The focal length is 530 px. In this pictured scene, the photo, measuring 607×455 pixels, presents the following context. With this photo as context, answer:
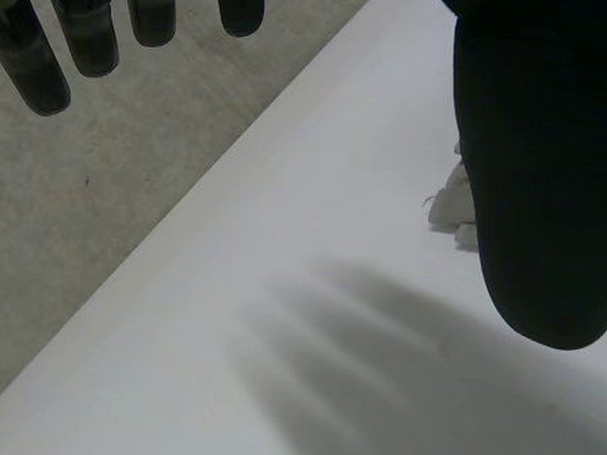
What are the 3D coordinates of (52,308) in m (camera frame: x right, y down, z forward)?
(-0.315, 0.101, 0.639)

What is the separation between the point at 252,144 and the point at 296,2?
21.5 cm

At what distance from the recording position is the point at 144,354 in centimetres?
44.6

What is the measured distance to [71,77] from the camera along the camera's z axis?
60.5cm

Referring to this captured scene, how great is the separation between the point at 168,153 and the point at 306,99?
18.8 centimetres

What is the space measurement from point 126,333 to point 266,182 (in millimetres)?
204

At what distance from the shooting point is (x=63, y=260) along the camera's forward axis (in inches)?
25.03

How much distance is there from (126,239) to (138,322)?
19.2 centimetres

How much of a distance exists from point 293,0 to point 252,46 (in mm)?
84

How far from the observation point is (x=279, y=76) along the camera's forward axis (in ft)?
2.353

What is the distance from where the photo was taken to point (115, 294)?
0.601 metres

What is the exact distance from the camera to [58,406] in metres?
0.488

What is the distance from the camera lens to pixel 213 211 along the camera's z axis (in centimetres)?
57.6

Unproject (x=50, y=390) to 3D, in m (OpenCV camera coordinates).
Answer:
(-0.264, 0.171, 0.530)

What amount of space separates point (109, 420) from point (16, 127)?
37.1cm

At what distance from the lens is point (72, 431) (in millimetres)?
435

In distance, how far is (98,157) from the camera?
2.082 feet

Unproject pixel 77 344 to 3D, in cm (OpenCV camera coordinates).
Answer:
(-25.1, 13.1, 57.0)
